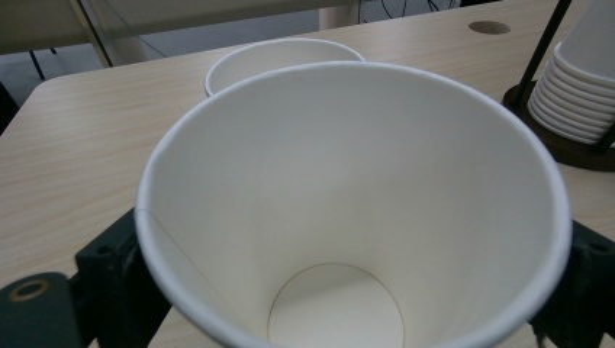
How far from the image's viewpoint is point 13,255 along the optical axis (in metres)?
0.186

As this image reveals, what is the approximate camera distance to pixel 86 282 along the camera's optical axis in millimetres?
61

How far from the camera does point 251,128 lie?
0.329 ft

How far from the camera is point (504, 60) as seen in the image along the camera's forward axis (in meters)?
0.338

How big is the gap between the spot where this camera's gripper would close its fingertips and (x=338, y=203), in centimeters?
2.1

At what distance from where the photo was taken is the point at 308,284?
0.152m

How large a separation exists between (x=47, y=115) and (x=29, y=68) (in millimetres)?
2287

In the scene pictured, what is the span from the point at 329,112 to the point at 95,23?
162.2 centimetres

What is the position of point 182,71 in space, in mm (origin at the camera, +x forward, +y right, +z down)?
(358, -143, -117)

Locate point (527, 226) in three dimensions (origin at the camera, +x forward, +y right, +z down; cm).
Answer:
(6.8, 4.8, 1.1)

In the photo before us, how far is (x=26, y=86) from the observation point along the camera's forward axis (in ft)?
5.836

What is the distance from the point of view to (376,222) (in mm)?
133

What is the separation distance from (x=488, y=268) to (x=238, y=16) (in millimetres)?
1643

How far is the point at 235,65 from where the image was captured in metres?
0.169

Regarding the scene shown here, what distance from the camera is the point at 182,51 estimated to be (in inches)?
80.23

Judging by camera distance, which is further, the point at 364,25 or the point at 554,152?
the point at 364,25

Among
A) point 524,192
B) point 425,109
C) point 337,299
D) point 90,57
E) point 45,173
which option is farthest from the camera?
point 90,57

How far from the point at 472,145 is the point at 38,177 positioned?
0.291 metres

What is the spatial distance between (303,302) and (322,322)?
0.014 metres

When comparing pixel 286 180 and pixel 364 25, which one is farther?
pixel 364 25

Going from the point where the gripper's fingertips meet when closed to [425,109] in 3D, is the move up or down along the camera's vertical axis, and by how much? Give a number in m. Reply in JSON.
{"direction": "up", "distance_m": 0.027}

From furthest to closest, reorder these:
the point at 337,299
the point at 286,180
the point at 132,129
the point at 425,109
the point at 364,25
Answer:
the point at 364,25 > the point at 132,129 > the point at 337,299 > the point at 286,180 > the point at 425,109

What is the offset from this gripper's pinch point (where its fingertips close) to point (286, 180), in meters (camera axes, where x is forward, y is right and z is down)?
(0.006, -0.018, -0.005)

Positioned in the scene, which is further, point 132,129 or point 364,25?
point 364,25

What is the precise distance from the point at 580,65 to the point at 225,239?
0.788 ft

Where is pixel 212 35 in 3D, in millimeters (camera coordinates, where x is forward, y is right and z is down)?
(2229, -677, -988)

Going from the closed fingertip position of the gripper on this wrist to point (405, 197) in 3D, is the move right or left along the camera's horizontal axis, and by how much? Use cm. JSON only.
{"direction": "right", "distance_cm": 2.6}
